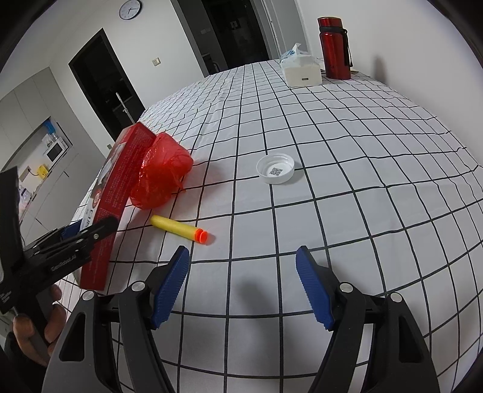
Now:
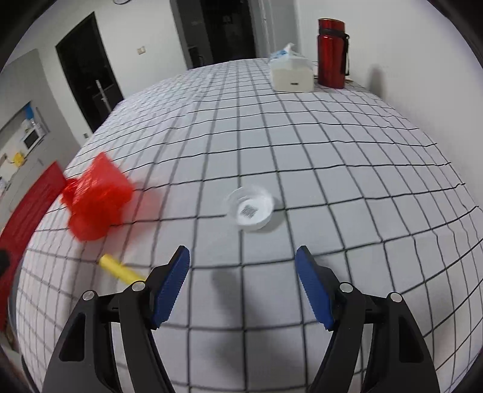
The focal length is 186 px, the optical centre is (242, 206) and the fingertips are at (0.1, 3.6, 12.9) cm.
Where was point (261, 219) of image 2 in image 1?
[285, 173]
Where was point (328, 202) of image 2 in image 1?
[338, 161]
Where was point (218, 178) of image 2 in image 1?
[250, 153]
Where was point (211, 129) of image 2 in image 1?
[238, 120]
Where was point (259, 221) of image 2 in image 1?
[283, 174]
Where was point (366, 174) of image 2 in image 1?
[369, 142]
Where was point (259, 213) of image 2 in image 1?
[284, 171]
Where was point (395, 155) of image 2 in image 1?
[395, 127]
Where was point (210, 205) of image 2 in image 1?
[245, 171]
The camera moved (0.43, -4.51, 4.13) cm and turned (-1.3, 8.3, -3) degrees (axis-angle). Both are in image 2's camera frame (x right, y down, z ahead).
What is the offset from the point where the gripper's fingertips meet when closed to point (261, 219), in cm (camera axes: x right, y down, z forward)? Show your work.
Same point in image 1: (285, 173)
Lens distortion: small
Corrected for the turn = (285, 173) rotated by (1.3, -8.3, 3) degrees = (259, 171)
Parallax in y = 171 - 219 = -48 px
Pixels from centre = 171 - 206 = -35 px
Depth = (focal length * move down - pixels from centre * move ahead) / parallax = (186 * (-4.51) - (-35) * 4.13) / (-48) = (-838.86 - (-144.55)) / (-48) = -694.31 / (-48) = 14.5 cm
Right of the camera = (x - centre x) * depth / focal length = (261 - 242) * 14.5 / 186 = 1.5 cm
Down from the camera = (y - centre y) * depth / focal length = (219 - 206) * 14.5 / 186 = 1.0 cm
Offset = (right, down, depth) - fingertips = (1.5, 1.0, 14.5) - (0.1, 3.6, 12.9) = (1.4, -2.6, 1.6) cm
Would closing now pinch that exact spot? no
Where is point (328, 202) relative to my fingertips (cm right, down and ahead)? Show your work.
Same point in image 1: (338, 161)
Lens distortion: too large to triangulate
Estimated depth: about 15.2 cm
Right of the camera: about 7.6 cm
Down from the camera: about -0.4 cm
Offset = (right, down, depth) - fingertips = (7.6, -0.4, 15.2) - (0.1, 3.6, 12.9) = (7.5, -4.0, 2.3) cm
Would closing now pinch that exact spot? no
